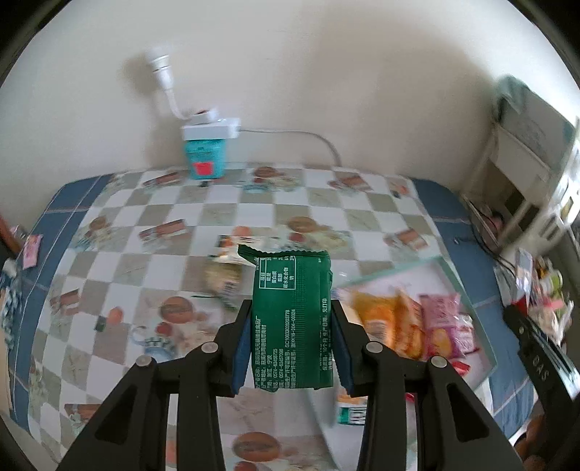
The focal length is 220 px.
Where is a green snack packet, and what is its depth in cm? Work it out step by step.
Position in the image: (290, 304)
Endpoints: (252, 318), (330, 312)
Span in the image = √((330 − 252)² + (318 − 312)²) = 78 px
Physical span ≈ 3.7 cm
Depth = focal length × physical span ÷ span in the image = 220 × 3.7 ÷ 78 = 10.4 cm
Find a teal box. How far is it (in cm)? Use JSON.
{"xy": [206, 156], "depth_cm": 39.5}
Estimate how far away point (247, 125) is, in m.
0.423
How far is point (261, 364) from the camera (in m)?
0.093
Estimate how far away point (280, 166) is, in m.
0.490
